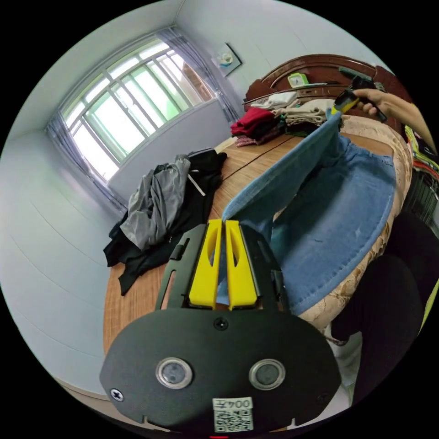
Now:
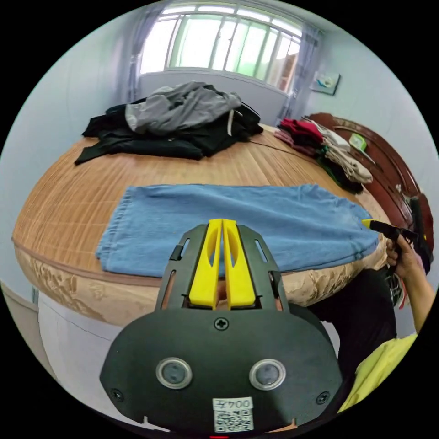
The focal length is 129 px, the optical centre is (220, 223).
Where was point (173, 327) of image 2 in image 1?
on the gripper
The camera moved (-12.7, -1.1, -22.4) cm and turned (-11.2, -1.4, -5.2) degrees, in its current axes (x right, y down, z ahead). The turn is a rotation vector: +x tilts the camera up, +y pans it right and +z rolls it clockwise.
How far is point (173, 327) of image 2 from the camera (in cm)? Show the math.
Same point in image 1: it moves with the camera, so can't triangulate
Depth by eye ≈ 4.3 cm
